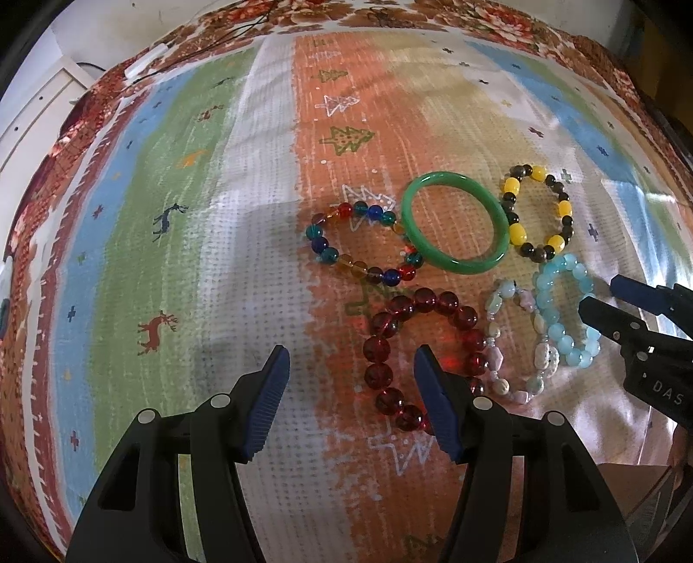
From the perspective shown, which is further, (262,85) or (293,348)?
(262,85)

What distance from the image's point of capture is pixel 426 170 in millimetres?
172

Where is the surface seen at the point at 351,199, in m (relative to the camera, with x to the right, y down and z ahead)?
(0.000, -0.056, 0.166)

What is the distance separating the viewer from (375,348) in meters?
0.126

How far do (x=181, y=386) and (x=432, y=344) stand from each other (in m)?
0.140

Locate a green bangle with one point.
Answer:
(468, 266)

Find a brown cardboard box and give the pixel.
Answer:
(627,484)

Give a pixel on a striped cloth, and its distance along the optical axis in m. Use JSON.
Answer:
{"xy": [173, 259], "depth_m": 0.149}

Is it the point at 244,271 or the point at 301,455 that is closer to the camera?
the point at 301,455

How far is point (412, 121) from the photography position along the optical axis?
0.194 meters

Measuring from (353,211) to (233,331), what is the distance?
0.328 ft

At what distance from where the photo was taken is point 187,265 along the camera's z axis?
0.147 metres

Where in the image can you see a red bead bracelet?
(377, 346)

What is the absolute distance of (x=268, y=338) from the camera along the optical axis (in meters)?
0.131

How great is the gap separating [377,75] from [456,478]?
358 mm

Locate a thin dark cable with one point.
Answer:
(244, 28)

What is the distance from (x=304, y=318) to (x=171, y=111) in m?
0.345

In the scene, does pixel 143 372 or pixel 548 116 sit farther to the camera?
pixel 548 116

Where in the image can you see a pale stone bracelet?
(541, 357)

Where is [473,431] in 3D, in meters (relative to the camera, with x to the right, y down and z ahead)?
(0.036, 0.044, 0.065)

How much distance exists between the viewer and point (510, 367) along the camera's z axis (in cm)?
12.2

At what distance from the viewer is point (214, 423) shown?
63 millimetres

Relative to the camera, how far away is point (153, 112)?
0.247 meters
